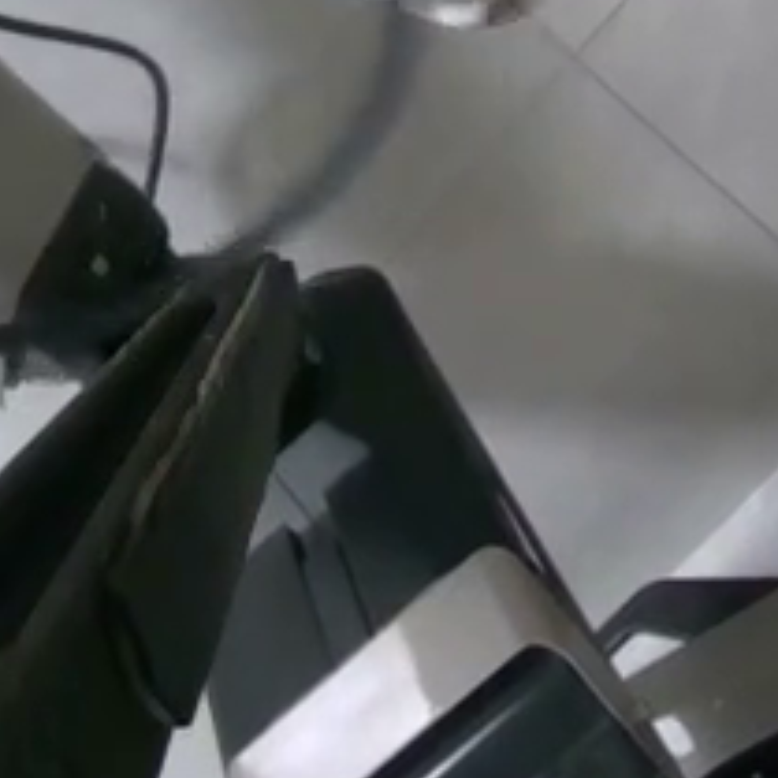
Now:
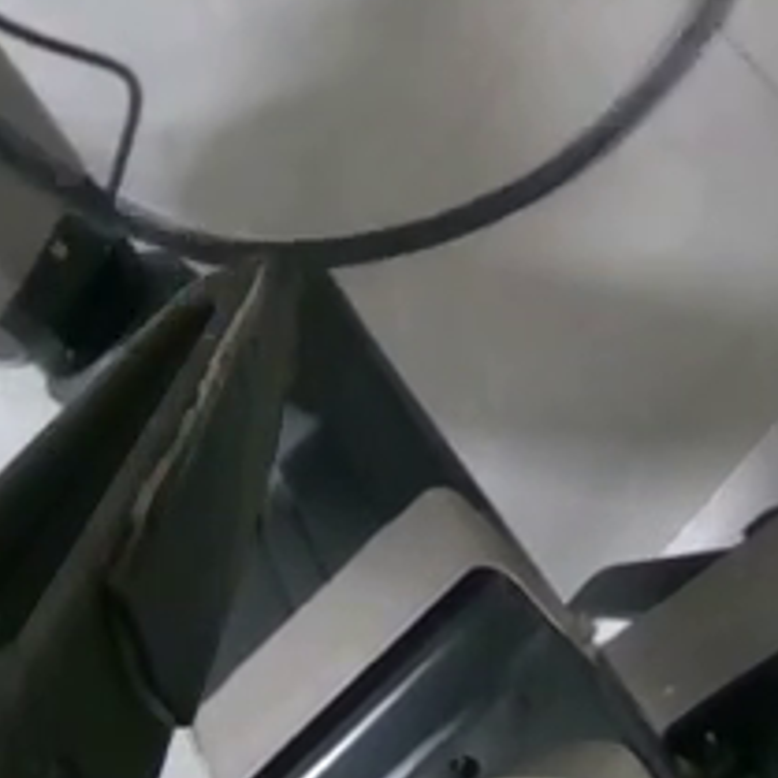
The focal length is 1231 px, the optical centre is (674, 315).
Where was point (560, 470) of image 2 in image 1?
[632, 464]
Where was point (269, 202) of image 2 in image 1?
[341, 195]
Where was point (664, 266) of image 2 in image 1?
[756, 268]
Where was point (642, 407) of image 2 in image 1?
[722, 406]
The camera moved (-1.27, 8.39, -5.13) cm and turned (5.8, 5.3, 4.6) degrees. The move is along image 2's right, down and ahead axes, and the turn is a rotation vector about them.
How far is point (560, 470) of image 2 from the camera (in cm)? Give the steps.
In image 1: (632, 464)
Lens distortion: small
Corrected for the turn = (632, 464) rotated by (-5.8, -5.3, -4.6) degrees = (533, 602)
Parallax in y = 602 - 470 = 132 px
Pixels from centre = 602 - 315 = 287 px
Depth = (focal length * move down - pixels from centre * move ahead) / parallax = (1231 * 8.39 - 287 * (-5.13)) / 132 = (10328.09 - (-1472.31)) / 132 = 11800.4 / 132 = 89.4 cm
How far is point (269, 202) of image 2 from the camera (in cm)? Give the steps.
In image 1: (341, 195)
Lens distortion: small
Corrected for the turn = (341, 195) rotated by (-5.8, -5.3, -4.6) degrees = (213, 351)
Parallax in y = 351 - 202 = 149 px
Pixels from centre = 351 - 315 = 36 px
Depth = (focal length * move down - pixels from centre * move ahead) / parallax = (1231 * 8.39 - 36 * (-5.13)) / 149 = (10328.09 - (-184.68)) / 149 = 10512.77 / 149 = 70.6 cm
